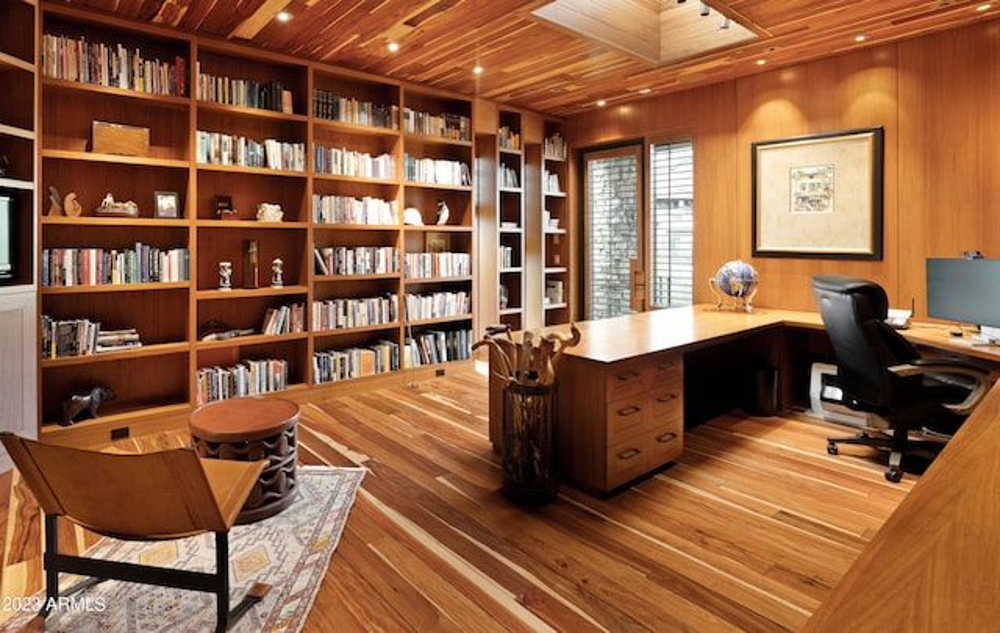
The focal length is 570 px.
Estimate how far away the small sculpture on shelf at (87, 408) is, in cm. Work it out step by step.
Endpoints: (62, 412), (113, 396)
Real size ≈ 34.4 cm
Size in pixels = √((113 − 62)² + (412 − 396)²) = 53 px
Depth = focal length × real size ÷ size in pixels = 570 × 34.4 ÷ 53 = 370.0 cm
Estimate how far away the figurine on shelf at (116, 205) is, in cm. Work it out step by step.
Endpoints: (96, 208), (138, 209)
Real size ≈ 28.4 cm
Size in pixels = √((138 − 96)² + (209 − 208)²) = 42 px
Depth = focal length × real size ÷ size in pixels = 570 × 28.4 ÷ 42 = 385.4 cm
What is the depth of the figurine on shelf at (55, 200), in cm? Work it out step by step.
Endpoints: (54, 186), (55, 216)
Real size ≈ 19.0 cm
Size in pixels = √((55 − 54)² + (216 − 186)²) = 30 px
Depth = focal length × real size ÷ size in pixels = 570 × 19.0 ÷ 30 = 361.0 cm
